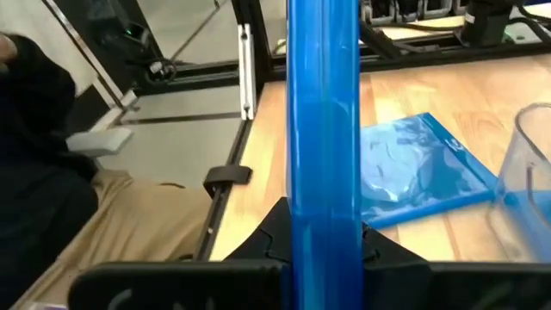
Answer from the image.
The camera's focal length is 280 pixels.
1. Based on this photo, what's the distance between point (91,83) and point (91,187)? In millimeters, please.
1802 millimeters.
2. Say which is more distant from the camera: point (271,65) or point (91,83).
Point (91,83).
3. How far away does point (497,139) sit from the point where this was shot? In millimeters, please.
318 millimeters.
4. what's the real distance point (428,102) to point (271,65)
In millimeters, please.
265 millimeters.
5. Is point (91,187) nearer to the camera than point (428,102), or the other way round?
Point (428,102).
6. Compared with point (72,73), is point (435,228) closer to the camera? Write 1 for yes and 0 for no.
1
